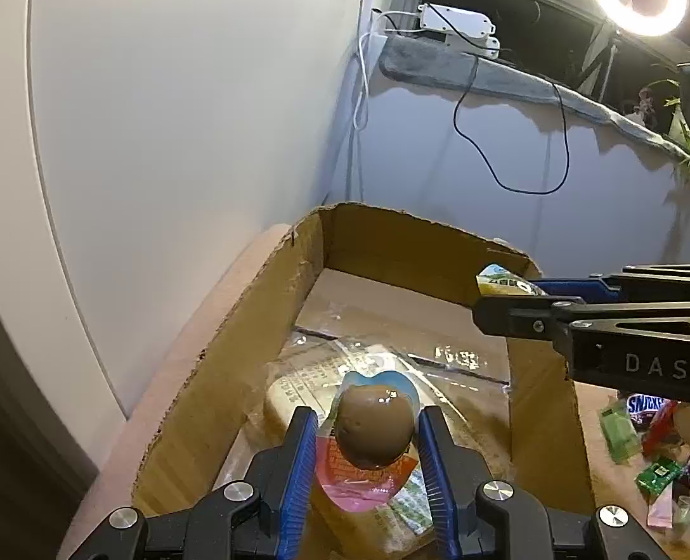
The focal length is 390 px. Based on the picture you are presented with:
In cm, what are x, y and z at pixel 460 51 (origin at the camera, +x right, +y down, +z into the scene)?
(19.0, -39.9, 56.7)

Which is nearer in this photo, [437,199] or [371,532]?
[371,532]

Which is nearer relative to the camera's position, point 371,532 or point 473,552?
point 473,552

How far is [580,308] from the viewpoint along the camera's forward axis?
116 millimetres

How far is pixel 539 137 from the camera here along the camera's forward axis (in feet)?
2.002

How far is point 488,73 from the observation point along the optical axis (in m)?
0.569

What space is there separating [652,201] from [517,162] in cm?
31.7

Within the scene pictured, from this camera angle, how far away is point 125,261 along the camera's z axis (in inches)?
6.88

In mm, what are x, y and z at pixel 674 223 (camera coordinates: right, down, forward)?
(704, -145, 612)

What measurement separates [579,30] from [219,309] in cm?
150.8

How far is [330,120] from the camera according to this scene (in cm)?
58.2

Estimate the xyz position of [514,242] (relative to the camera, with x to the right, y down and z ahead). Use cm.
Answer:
(34.3, -8.1, 74.2)

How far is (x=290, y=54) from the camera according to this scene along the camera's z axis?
325 mm

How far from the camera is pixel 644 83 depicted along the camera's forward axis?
1.006 m

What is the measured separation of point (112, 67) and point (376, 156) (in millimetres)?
620

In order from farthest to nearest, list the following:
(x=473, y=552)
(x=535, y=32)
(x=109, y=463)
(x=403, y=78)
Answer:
(x=535, y=32), (x=403, y=78), (x=109, y=463), (x=473, y=552)

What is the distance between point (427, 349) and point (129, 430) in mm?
196

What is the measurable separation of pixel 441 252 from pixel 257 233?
19.2cm

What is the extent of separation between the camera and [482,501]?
6.8 cm

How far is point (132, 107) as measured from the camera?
14.5cm

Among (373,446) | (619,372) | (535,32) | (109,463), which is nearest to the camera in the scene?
(619,372)

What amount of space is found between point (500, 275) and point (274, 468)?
0.140 metres

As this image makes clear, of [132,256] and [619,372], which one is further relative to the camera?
[132,256]
